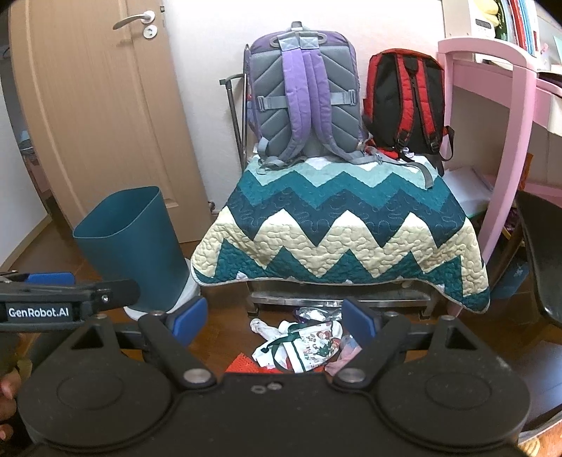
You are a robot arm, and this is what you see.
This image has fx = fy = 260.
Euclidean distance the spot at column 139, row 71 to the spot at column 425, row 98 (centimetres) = 97
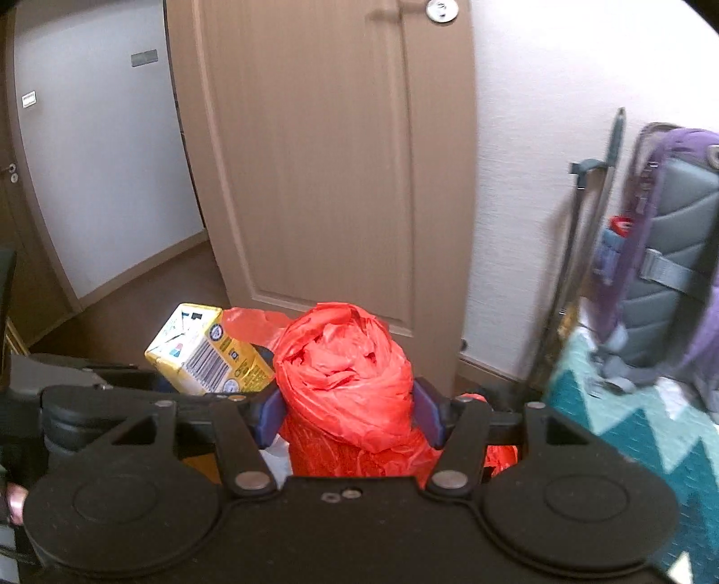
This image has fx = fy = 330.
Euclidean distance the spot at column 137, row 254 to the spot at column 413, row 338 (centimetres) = 176
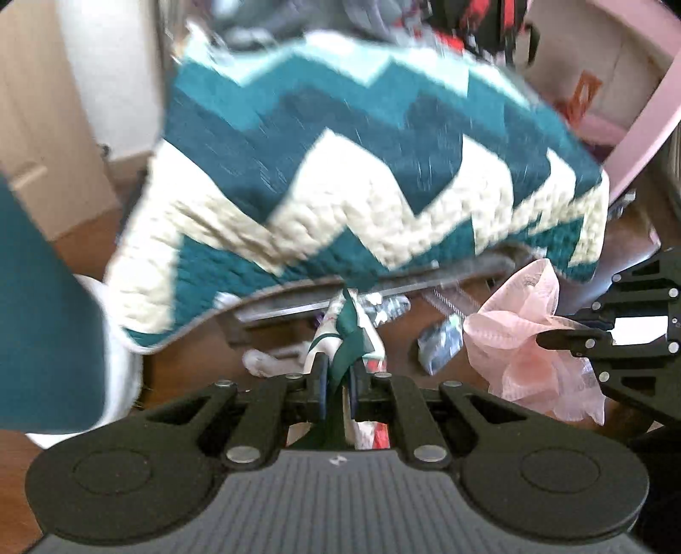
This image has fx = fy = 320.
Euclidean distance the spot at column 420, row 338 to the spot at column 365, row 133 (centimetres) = 42
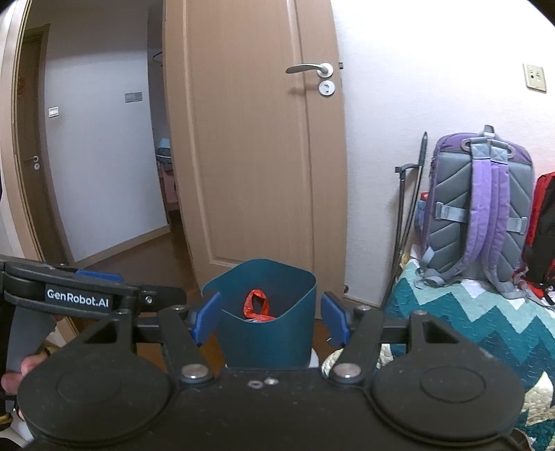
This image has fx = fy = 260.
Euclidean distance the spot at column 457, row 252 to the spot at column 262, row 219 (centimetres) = 72
